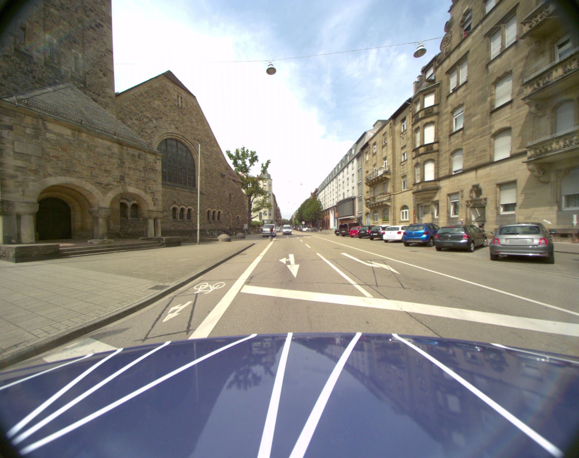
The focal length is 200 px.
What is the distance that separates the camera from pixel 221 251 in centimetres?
1287

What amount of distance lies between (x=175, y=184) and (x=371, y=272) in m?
24.9

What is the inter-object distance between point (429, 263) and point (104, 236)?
56.4 ft

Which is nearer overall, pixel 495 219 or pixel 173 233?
pixel 495 219

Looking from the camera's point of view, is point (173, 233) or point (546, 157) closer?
point (546, 157)

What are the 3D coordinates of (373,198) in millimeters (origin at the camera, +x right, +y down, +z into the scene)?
(13381, -5266, 32951)

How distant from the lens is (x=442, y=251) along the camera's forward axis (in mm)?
11673

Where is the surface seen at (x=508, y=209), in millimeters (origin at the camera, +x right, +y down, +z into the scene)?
(15227, -1509, 14187)

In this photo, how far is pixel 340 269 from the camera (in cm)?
759

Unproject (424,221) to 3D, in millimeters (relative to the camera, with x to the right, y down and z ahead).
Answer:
(14240, -983, 21671)

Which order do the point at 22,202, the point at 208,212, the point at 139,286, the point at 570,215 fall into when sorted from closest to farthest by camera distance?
the point at 139,286 → the point at 22,202 → the point at 570,215 → the point at 208,212

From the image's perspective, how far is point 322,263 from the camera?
881cm

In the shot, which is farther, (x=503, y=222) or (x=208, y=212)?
(x=208, y=212)

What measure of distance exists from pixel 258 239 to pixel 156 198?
42.1 ft

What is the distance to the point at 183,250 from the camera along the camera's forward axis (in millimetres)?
13300

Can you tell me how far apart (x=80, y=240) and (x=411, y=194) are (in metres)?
31.2

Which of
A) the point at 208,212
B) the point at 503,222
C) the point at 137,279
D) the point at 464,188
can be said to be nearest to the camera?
the point at 137,279

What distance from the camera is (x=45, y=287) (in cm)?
544

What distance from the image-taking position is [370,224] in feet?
120

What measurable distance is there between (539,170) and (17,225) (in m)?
26.5

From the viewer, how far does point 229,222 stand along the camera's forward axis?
3232cm

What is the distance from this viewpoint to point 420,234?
44.4 feet

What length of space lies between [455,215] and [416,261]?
12894 millimetres
